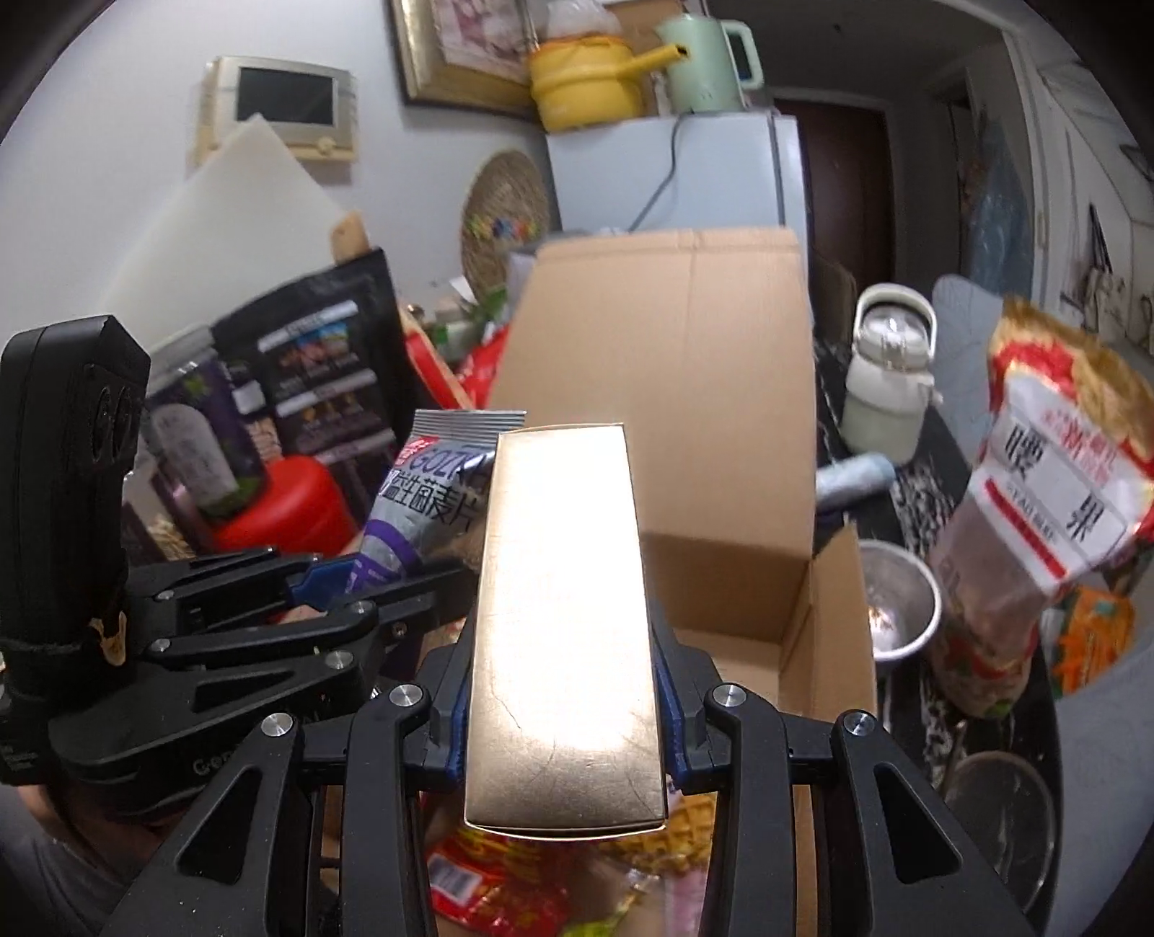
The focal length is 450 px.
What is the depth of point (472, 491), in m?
0.140
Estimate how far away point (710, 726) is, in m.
0.073
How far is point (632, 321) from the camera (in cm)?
29.9
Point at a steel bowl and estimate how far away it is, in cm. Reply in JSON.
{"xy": [903, 597], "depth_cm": 23.8}
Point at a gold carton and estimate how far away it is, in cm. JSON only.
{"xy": [562, 756], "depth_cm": 7.1}
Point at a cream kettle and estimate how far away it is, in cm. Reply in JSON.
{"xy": [891, 391], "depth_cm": 34.5}
